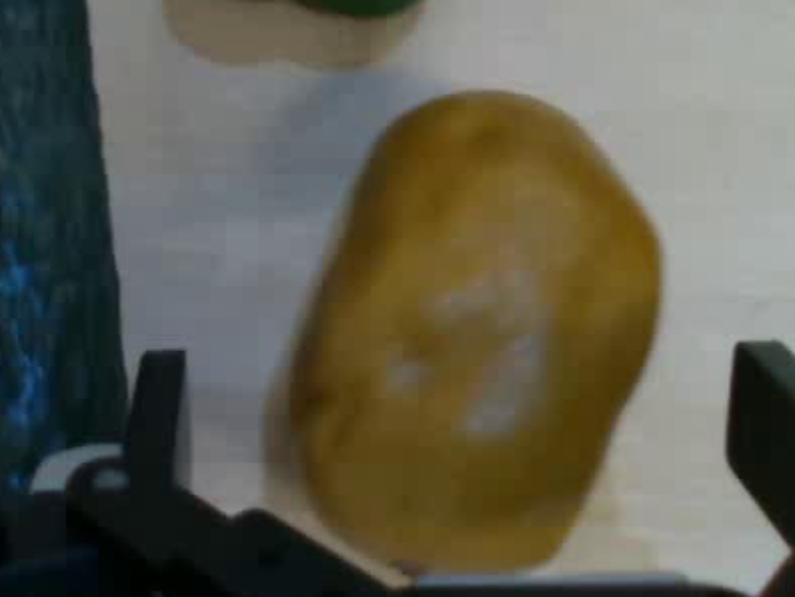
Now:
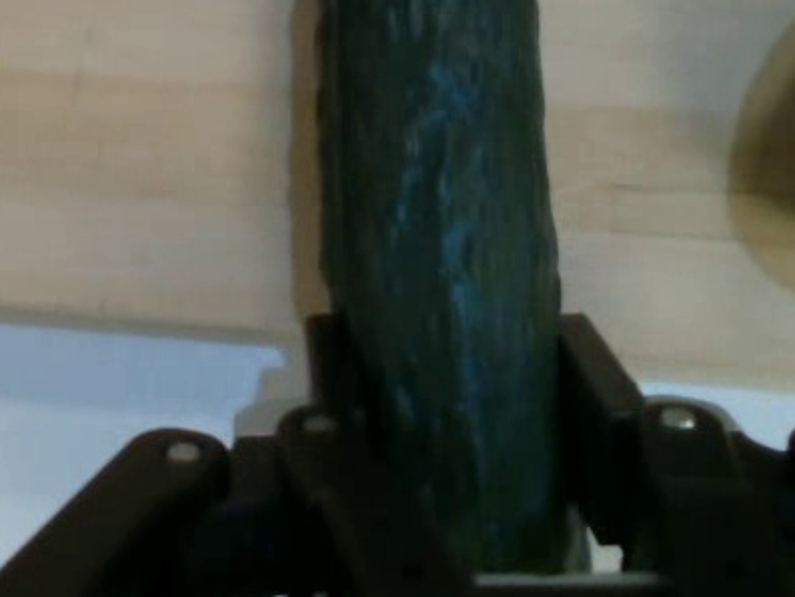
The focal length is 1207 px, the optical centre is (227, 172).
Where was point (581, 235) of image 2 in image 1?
hidden
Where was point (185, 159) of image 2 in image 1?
out of view
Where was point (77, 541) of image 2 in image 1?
on the gripper
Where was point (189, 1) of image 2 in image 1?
out of view
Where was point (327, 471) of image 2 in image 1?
on the gripper
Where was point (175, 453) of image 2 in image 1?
on the gripper
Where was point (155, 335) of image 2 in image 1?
out of view
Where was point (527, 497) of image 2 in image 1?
out of view
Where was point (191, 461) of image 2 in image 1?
on the gripper
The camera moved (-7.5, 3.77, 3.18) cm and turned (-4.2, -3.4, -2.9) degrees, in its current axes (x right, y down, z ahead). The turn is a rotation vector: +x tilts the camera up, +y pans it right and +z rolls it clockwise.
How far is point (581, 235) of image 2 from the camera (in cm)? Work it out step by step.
Match in image 1: hidden, so can't triangulate
Depth ≈ 22.8 cm
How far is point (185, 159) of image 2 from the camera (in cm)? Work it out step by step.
Match in image 1: out of view, so can't triangulate
Depth ≈ 23.8 cm
